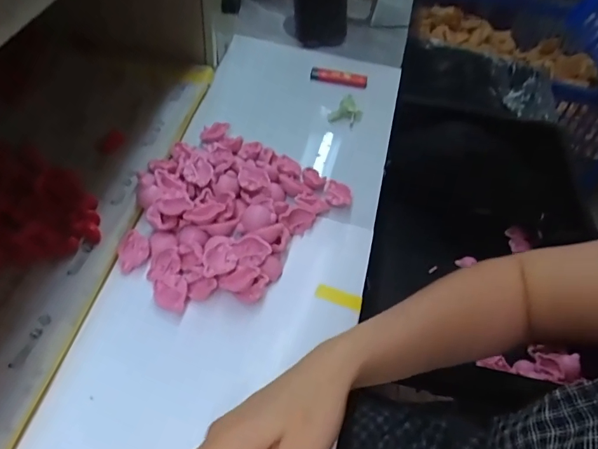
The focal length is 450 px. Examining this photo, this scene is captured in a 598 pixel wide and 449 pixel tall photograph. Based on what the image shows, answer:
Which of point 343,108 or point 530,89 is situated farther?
point 530,89

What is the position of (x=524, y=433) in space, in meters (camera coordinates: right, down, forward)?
(0.145, 0.134, 0.288)

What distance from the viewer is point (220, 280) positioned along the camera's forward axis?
38.2 centimetres

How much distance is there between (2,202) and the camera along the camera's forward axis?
0.394 m

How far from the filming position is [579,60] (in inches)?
67.44

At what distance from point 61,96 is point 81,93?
0.021m

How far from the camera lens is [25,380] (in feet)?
1.044

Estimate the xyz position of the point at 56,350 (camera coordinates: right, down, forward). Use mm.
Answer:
(-183, 95, 338)

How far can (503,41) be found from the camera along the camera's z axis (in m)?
1.883

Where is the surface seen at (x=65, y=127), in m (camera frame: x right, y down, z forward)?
(-0.272, -0.113, 0.521)

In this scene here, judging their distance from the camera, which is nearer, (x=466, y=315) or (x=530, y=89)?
(x=466, y=315)

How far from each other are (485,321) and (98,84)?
0.493 m

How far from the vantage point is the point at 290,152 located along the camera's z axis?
2.733 ft

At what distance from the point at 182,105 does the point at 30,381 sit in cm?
33.9

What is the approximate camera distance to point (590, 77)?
5.738 feet

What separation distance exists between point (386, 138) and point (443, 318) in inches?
12.18

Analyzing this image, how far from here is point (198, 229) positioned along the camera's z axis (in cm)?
42.0

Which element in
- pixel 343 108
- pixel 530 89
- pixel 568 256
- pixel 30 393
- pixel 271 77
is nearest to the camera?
pixel 30 393

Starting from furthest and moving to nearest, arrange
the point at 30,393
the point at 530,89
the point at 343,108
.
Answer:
the point at 530,89 > the point at 343,108 > the point at 30,393

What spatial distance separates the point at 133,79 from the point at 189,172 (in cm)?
18.3

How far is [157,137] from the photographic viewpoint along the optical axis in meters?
0.489

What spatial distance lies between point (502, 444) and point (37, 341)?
34.4cm

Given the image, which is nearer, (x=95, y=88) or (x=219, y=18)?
(x=95, y=88)
